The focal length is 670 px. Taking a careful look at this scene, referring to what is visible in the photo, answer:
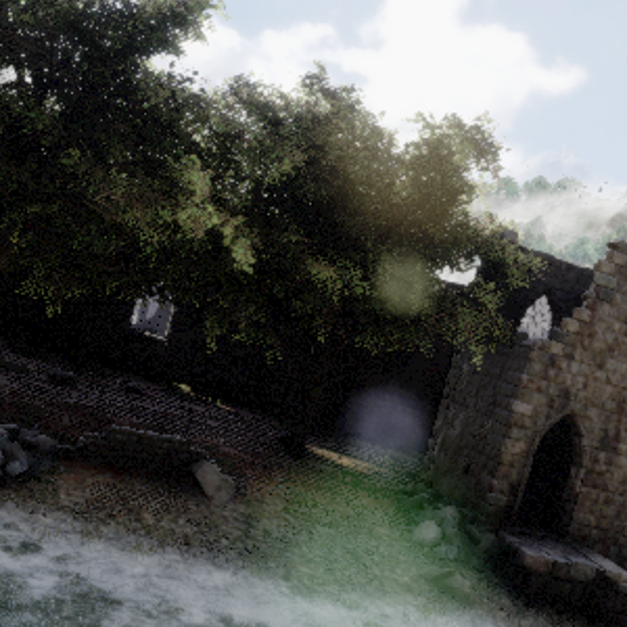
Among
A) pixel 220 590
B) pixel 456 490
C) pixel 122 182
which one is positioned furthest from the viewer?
pixel 456 490

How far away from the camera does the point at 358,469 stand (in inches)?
907

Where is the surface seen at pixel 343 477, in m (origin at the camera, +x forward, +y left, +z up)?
(20.96, -1.06, -5.27)

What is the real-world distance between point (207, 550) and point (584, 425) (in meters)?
12.3

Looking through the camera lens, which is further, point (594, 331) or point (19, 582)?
point (594, 331)

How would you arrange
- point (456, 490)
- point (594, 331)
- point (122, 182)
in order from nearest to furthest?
1. point (122, 182)
2. point (594, 331)
3. point (456, 490)

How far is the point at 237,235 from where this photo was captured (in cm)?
1671

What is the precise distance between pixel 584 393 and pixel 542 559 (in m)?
5.50

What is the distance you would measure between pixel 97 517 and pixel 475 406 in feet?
42.6

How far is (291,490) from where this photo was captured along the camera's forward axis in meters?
18.7

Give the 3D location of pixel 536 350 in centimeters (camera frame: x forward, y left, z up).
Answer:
(1994, -695, -119)

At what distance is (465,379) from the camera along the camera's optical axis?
78.8ft

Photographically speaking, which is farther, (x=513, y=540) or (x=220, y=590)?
(x=513, y=540)

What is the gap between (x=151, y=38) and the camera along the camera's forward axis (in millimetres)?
17365

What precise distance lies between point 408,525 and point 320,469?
336 cm

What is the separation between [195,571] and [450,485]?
1149cm

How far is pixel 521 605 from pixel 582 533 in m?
4.48

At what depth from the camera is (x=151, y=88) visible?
1543 centimetres

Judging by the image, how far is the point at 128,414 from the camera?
2038 centimetres

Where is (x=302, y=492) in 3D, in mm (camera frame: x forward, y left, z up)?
(18862, 229, -5130)

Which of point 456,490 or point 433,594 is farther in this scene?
point 456,490

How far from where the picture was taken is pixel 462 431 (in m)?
22.9

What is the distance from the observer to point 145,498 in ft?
51.9
